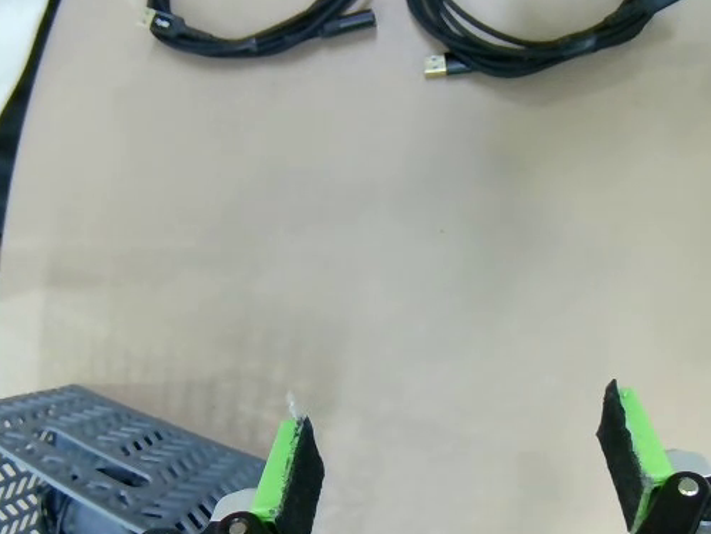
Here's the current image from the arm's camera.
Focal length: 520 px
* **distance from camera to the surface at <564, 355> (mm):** 272
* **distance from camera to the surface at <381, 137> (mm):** 293
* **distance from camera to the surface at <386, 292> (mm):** 293
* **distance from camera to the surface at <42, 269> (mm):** 350
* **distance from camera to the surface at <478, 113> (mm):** 281
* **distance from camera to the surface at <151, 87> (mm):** 326
